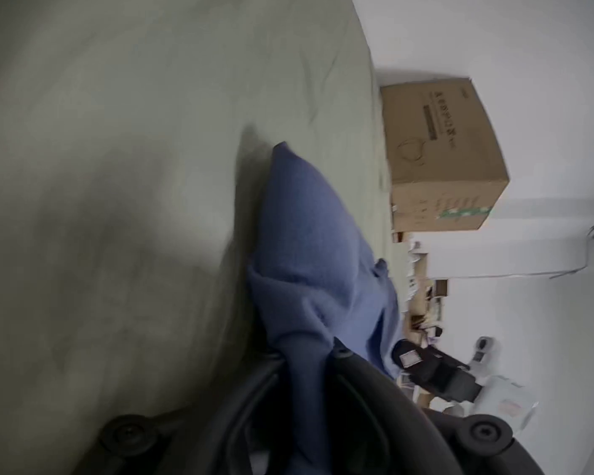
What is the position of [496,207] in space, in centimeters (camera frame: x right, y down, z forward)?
(198.6, -30.7, 183.7)

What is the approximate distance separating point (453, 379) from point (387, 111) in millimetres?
1070

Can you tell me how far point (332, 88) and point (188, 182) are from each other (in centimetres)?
22.7

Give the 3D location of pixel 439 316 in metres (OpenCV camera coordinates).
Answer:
(1.860, 1.036, 2.665)

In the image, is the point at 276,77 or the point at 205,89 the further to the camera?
the point at 276,77

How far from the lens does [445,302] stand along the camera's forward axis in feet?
8.799

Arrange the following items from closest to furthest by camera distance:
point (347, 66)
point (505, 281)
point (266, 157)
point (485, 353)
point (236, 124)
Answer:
point (236, 124)
point (266, 157)
point (485, 353)
point (347, 66)
point (505, 281)

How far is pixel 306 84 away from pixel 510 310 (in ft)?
11.913

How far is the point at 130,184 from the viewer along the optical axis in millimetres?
56

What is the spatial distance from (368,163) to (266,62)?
1.093 feet

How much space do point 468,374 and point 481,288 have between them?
3238mm

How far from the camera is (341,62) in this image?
27.5cm

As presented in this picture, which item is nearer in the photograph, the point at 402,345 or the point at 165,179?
the point at 165,179

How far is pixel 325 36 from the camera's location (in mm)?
217

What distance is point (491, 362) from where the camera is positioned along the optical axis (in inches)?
8.17

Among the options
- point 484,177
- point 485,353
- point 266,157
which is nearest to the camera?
point 266,157

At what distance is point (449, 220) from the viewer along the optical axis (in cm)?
101.2

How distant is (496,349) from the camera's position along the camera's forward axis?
214mm

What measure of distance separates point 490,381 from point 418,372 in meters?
0.103

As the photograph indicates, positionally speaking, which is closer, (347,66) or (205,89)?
(205,89)

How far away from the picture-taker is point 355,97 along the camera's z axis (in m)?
0.350

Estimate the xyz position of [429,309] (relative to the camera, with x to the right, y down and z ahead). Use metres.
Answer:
(1.520, 0.830, 2.395)

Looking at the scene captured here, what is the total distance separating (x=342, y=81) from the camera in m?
0.274
